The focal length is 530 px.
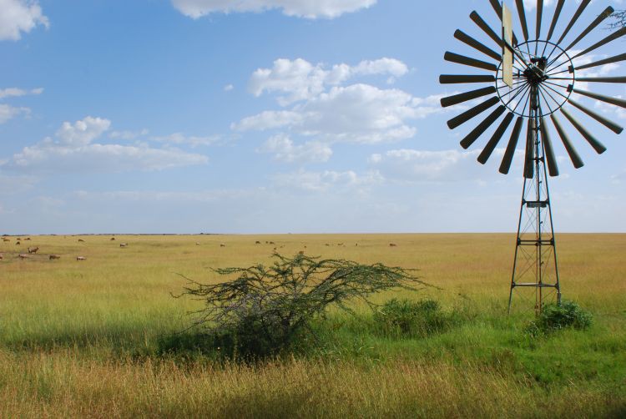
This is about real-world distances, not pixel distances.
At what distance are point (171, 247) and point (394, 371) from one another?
165 ft

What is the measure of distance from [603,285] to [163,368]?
17.2m

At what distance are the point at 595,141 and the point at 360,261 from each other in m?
23.0

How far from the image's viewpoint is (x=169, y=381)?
8227mm

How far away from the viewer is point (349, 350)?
35.4 feet

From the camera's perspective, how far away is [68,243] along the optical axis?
57.5m

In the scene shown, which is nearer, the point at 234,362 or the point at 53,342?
the point at 234,362

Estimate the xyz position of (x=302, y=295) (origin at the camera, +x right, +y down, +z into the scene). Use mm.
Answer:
(-216, 1773, 10891)

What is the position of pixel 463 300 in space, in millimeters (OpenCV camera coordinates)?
(4950, 2975, 17266)

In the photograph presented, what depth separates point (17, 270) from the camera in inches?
1177

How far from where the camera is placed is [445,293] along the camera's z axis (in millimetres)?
19125

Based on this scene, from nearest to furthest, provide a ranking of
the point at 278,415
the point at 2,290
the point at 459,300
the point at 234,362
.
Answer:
the point at 278,415 → the point at 234,362 → the point at 459,300 → the point at 2,290

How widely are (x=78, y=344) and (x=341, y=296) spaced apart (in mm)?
6284

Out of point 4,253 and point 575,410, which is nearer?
point 575,410

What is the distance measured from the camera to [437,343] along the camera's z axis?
1140 cm

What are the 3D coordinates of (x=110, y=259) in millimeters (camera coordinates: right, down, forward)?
(-15214, 3733, 39500)

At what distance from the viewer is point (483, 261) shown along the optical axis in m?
34.6

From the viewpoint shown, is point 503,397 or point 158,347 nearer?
point 503,397

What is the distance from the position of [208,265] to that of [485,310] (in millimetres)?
21630

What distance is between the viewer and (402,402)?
7.32 metres

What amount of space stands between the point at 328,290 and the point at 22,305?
12018 millimetres

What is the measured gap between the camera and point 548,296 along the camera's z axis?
777 inches

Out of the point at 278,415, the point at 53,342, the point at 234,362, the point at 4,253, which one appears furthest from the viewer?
the point at 4,253
